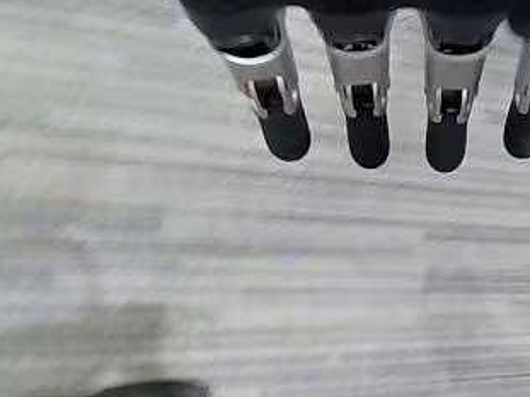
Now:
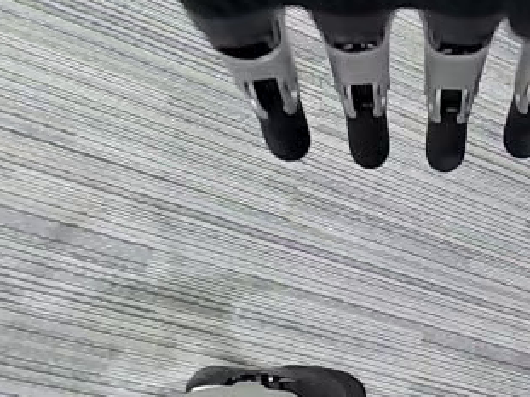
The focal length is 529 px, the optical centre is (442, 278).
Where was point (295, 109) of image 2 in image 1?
on the gripper
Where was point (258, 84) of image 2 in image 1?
on the gripper
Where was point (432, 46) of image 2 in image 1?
on the gripper
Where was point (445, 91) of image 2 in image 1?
on the gripper
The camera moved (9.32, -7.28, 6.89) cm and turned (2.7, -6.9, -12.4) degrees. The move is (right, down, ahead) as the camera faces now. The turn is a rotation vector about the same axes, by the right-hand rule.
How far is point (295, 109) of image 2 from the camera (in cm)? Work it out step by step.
Same point in image 1: it moves with the camera, so can't triangulate
Estimated depth ≈ 16.4 cm
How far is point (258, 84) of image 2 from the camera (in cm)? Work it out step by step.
Same point in image 1: it moves with the camera, so can't triangulate
Estimated depth ≈ 14.1 cm
